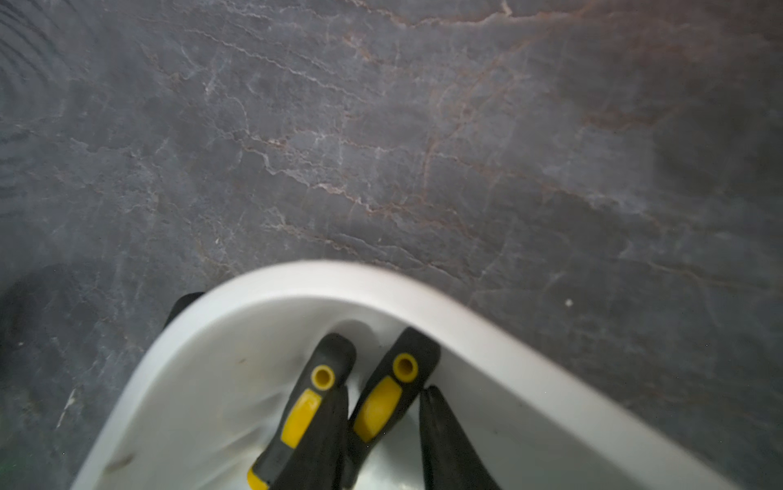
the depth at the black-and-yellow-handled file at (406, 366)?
~0.091 metres
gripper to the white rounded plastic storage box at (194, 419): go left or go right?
left
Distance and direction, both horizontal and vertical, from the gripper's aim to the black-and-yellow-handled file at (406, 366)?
0.007 metres to the right, 0.013 metres up
